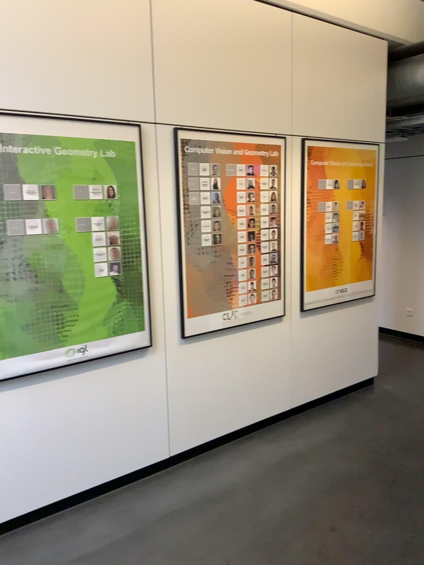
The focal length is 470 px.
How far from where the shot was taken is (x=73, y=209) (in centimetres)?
246

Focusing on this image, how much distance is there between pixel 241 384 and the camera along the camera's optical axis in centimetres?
337

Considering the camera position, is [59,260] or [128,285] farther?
[128,285]

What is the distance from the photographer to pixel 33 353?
95.4 inches

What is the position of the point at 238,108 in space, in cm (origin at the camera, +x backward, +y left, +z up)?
(-308, -18, 110)

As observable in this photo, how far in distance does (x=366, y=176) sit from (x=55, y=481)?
3187mm

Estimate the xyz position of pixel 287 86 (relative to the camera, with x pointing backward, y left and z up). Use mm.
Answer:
(-3311, -535, 1339)

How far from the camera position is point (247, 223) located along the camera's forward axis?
3.20m

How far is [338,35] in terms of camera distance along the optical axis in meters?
3.56

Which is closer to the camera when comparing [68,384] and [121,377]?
[68,384]

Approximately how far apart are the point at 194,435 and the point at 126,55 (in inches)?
93.6

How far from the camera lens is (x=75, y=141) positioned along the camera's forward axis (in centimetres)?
243

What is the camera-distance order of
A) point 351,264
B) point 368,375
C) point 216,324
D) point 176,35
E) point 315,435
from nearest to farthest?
1. point 176,35
2. point 216,324
3. point 315,435
4. point 351,264
5. point 368,375

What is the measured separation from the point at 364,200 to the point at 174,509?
2756 mm

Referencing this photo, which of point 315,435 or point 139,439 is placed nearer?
point 139,439

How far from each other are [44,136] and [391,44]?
3.29 m

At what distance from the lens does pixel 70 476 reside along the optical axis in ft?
8.71

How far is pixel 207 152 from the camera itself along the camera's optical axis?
295 centimetres

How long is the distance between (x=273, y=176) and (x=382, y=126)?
4.46 feet

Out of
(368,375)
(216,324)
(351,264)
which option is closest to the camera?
(216,324)

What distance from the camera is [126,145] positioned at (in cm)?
261

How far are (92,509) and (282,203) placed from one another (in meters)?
2.31

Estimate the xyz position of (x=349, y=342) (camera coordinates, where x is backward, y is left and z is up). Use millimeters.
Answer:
(-4074, -1193, -570)
